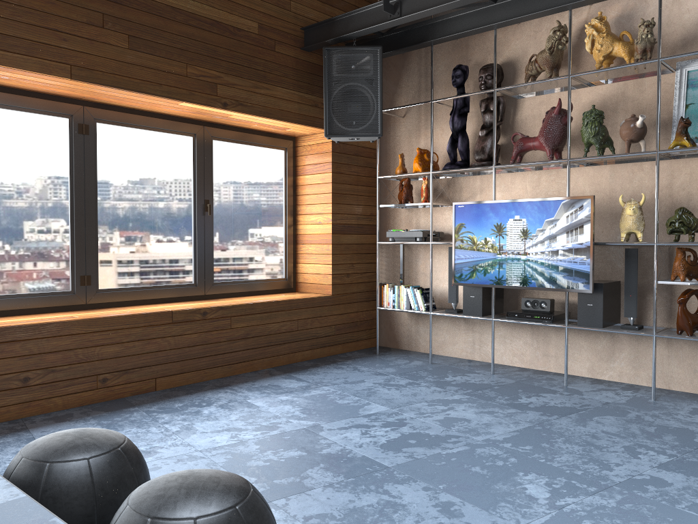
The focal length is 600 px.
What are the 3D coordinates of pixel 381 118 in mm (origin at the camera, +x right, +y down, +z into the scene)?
(250, -1099, 4671)

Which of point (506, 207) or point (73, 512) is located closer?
point (73, 512)

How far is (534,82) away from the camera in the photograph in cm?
429

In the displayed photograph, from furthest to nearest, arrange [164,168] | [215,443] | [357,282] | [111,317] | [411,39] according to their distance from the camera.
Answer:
[357,282] → [411,39] → [164,168] → [111,317] → [215,443]

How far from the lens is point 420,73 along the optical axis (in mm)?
5391

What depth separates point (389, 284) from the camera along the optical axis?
5.29 m

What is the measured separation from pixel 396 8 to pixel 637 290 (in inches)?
101

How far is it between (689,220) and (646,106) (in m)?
0.94

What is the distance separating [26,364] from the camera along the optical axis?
3433mm

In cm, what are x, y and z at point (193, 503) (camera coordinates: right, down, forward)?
(-33, 51, 128)

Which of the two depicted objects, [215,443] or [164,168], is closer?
[215,443]

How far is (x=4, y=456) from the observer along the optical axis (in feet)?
9.25

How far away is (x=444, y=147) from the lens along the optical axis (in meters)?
5.25

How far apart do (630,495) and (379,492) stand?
0.99 meters

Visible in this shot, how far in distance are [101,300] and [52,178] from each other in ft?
2.90

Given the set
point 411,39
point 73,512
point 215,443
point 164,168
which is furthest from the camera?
point 411,39

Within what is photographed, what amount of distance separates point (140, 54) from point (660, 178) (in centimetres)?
355

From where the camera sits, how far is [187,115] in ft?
15.1

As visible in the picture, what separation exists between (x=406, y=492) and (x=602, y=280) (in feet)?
8.64

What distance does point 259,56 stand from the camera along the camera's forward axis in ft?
15.2

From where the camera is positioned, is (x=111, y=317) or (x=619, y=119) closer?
(x=111, y=317)

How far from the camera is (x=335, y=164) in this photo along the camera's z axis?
208 inches

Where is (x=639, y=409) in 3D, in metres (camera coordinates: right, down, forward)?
(1.74, 0.89, 3.62)
